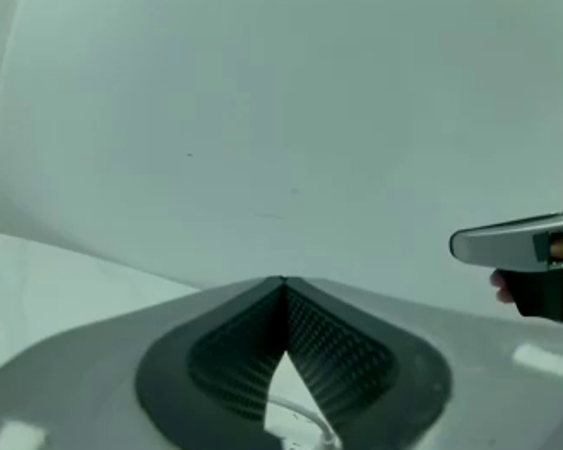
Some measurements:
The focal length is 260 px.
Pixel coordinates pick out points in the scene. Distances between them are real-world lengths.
Please give distance of pixel (242,242) from pixel (71,240).
Around 404mm.
Range to pixel (242,242)?
Pixel (242,242) sits about 463mm away.
Compare the depth of pixel (100,187) and pixel (142,72). Which is farther?
That's pixel (100,187).
Please report the distance between the lens and pixel (302,238).
I'd estimate 451mm.
How far away does pixel (141,272) sit from the point where this was shot?
I'd say 490mm.
Compute the depth of pixel (71,240) in camera coordinates.
About 505mm from the camera.
Work out how far pixel (149,16) is from the camera's viewpoint.
Roughly 360mm from the viewpoint.
